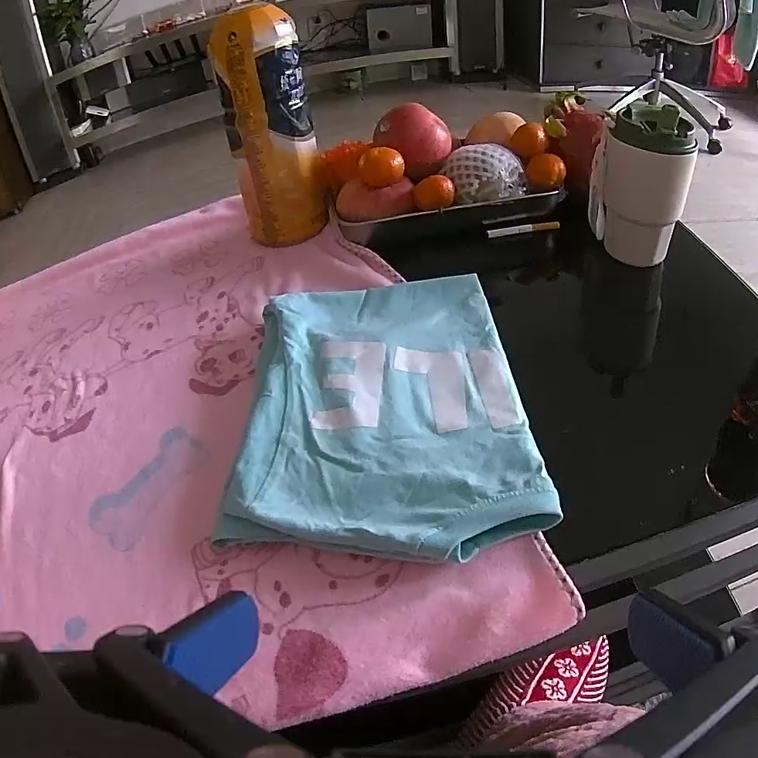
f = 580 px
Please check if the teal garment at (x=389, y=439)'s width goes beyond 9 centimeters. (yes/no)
yes
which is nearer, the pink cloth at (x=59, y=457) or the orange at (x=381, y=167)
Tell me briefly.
Pretty sure it's the pink cloth.
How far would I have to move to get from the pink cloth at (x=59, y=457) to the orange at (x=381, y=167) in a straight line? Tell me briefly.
~39.7 centimeters
